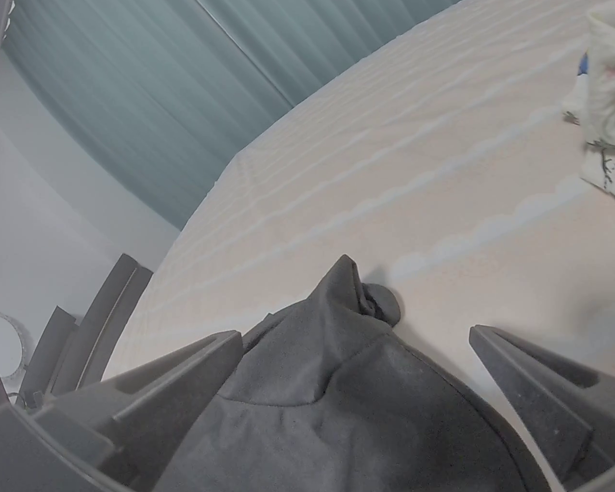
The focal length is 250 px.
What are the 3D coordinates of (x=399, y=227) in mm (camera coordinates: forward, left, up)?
(178, -68, 13)

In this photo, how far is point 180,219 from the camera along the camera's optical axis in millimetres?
2279

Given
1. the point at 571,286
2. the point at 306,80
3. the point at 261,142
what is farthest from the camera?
the point at 306,80

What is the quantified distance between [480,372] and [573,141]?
156 mm

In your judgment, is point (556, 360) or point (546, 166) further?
point (546, 166)

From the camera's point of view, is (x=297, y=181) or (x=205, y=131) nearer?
(x=297, y=181)

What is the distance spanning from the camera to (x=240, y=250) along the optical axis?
36.7cm

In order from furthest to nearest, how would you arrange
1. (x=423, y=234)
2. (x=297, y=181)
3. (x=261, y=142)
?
(x=261, y=142), (x=297, y=181), (x=423, y=234)

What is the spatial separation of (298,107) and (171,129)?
1.171 m

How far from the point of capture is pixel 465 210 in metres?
0.142

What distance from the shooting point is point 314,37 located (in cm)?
97.9

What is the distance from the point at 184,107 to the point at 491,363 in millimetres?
1859

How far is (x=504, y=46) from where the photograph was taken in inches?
7.85

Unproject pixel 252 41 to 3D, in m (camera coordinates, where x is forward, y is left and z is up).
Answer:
(1.035, 0.325, 1.030)

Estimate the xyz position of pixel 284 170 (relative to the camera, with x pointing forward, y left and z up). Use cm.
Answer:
(45.8, 4.6, 14.0)

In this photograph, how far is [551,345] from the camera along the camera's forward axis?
0.074 metres

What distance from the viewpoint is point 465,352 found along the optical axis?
0.102 metres

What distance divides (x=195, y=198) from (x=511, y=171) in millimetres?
2250

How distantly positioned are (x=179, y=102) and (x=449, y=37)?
1.632 meters

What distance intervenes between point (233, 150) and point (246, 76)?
0.523 meters

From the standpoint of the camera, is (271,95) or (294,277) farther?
(271,95)

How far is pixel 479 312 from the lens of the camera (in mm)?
107

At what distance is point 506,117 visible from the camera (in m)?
0.150
